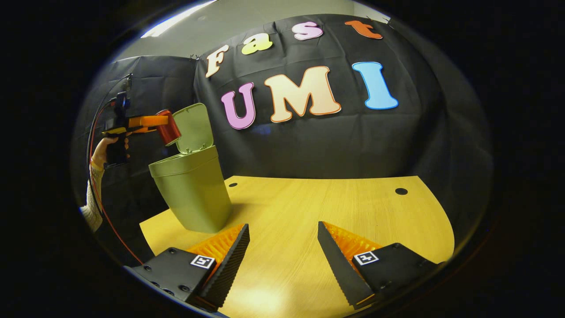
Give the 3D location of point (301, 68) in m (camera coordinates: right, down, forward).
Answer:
(0.100, -0.541, 0.501)

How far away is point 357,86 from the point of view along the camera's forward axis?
1.414ft

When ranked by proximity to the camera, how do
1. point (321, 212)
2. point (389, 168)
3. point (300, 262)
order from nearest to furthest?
1. point (300, 262)
2. point (321, 212)
3. point (389, 168)

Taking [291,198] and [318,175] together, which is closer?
[291,198]

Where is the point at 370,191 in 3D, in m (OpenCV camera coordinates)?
(0.326, 0.073, 0.445)

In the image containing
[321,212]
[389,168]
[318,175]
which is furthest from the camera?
[318,175]

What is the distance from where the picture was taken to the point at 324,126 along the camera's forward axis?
21.54 inches

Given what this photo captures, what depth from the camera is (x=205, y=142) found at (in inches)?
18.31

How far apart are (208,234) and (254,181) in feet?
1.37

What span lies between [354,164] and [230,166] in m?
0.72

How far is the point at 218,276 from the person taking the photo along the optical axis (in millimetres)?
60

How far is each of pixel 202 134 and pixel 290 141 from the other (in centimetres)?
37.9

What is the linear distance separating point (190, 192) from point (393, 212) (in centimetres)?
56.2

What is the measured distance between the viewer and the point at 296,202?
487 mm

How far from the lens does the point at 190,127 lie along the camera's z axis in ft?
1.45

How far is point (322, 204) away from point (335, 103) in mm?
442

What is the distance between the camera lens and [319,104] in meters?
0.52

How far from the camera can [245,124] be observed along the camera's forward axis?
2.382ft

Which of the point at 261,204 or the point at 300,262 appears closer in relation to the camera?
the point at 300,262

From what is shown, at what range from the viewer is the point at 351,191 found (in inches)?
18.53

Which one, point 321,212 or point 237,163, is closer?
point 321,212

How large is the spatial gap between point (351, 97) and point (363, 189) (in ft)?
1.34

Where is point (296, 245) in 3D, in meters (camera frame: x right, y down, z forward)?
(0.041, 0.193, 0.299)
